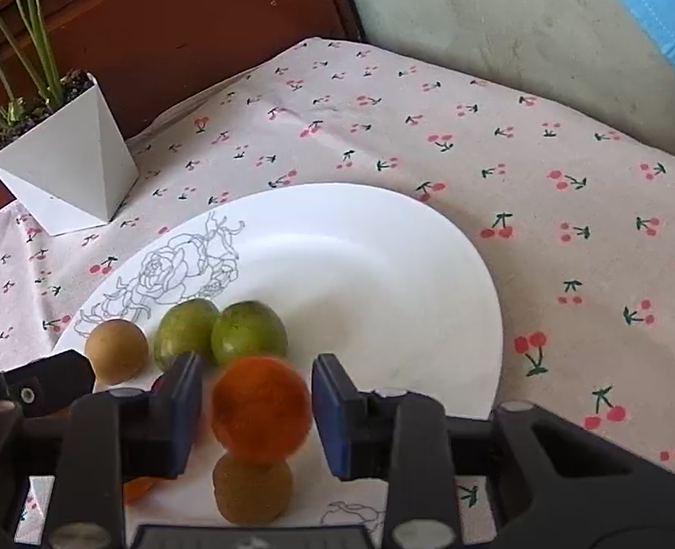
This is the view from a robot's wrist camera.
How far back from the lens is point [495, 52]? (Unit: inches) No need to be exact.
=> 15 inches
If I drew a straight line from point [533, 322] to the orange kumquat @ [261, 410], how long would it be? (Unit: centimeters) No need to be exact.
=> 12 centimeters
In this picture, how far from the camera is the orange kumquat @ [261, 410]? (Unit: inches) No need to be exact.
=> 5 inches
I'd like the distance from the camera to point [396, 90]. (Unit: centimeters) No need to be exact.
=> 36 centimeters
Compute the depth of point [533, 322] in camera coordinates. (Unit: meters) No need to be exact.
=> 0.21 meters
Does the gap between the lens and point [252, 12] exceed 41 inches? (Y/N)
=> N
